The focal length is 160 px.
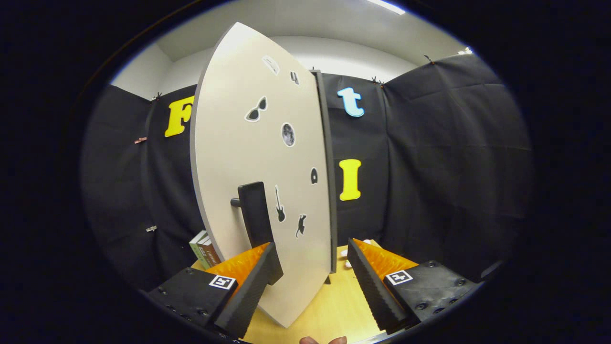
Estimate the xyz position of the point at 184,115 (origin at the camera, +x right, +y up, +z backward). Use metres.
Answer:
(-0.858, 0.489, -0.723)

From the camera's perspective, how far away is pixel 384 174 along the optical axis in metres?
1.214

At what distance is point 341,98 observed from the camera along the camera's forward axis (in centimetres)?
104.8

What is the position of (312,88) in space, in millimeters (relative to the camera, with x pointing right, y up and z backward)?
(10, 311, -399)

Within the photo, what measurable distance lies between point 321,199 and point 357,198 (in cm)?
85.7

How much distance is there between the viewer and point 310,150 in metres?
0.363

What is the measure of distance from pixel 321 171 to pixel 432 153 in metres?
0.843

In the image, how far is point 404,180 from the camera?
42.44 inches

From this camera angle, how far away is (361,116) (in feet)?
3.624

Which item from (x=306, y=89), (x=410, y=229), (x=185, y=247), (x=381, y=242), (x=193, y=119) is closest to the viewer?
(x=193, y=119)

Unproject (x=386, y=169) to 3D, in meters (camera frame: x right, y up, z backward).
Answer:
(0.650, 0.087, -1.212)

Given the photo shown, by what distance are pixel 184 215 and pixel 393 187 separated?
1606 mm

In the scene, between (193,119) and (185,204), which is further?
(185,204)

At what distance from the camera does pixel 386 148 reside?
1.186 m

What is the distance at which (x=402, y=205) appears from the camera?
1115 mm

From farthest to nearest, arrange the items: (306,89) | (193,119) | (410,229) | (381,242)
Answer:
(381,242), (410,229), (306,89), (193,119)

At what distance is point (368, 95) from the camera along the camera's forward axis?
1.092 metres

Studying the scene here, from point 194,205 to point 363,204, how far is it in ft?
4.144

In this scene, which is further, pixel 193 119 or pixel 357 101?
pixel 357 101

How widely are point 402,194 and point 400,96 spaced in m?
0.919

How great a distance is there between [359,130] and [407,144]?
0.401 metres

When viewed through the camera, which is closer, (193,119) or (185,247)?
(193,119)

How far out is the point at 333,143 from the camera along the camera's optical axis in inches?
43.16
